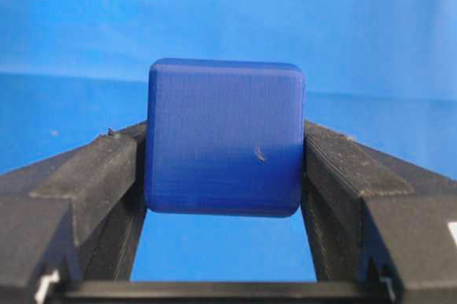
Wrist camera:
What's the camera's distance to the blue block at (224,138)? Report lengths in mm. Just the number.

136

I'm curious how wide the blue block at (224,138) is. Report lengths in mm. Just the number.

42

